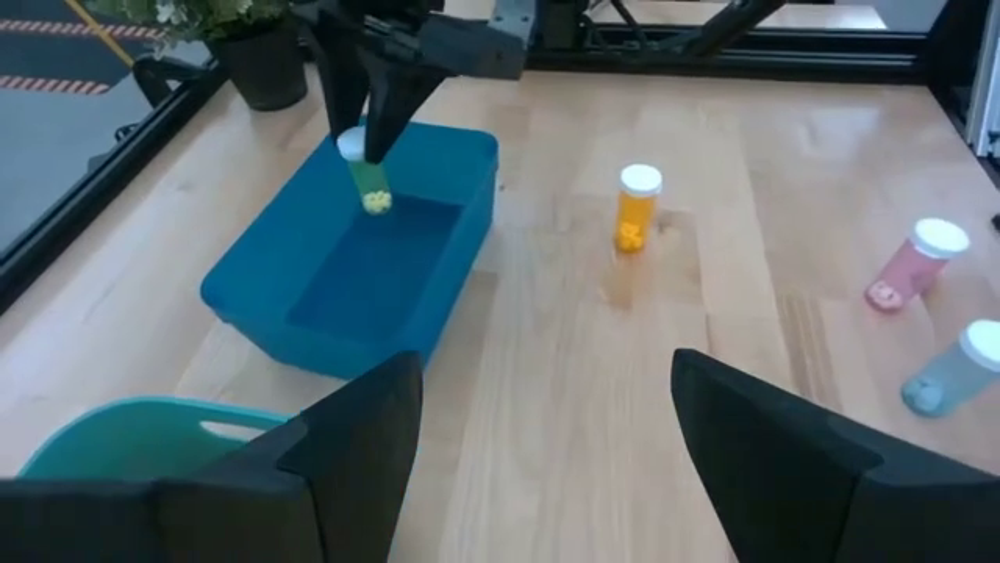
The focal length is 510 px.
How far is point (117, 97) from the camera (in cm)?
220.0
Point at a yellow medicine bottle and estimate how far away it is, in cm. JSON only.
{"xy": [641, 177], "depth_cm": 32.6}
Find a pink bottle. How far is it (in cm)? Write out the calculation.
Pixel: (935, 243)
Opposite edges: (872, 305), (953, 224)
Span in pixels = √((953 − 872)² + (305 − 224)²) = 115 px
True span ≈ 6.5 cm
Distance = focal length × true span ÷ span in pixels = 510 × 6.5 ÷ 115 = 28.8 cm
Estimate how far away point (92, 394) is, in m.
0.313
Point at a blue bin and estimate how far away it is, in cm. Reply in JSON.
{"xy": [335, 282], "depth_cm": 36.2}
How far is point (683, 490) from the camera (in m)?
0.262
